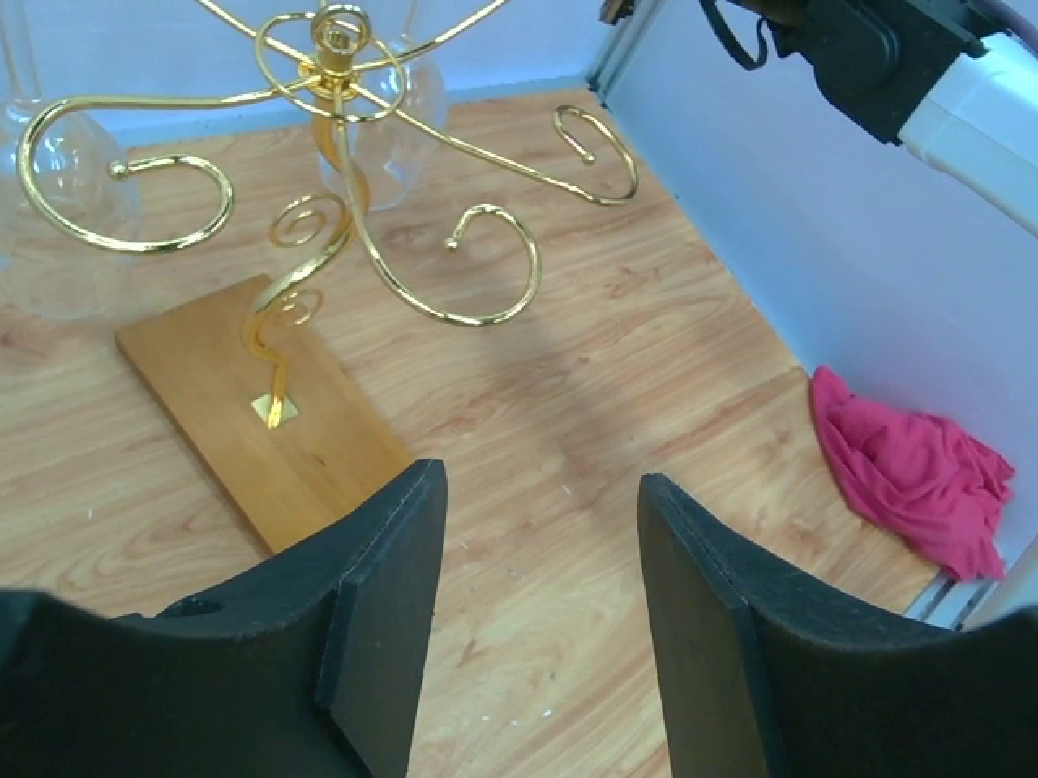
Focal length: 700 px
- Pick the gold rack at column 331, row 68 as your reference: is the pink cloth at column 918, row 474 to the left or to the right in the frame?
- Right.
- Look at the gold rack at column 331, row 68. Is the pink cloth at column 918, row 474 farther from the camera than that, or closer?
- Farther.
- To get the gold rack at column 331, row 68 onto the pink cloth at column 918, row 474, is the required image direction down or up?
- Down.
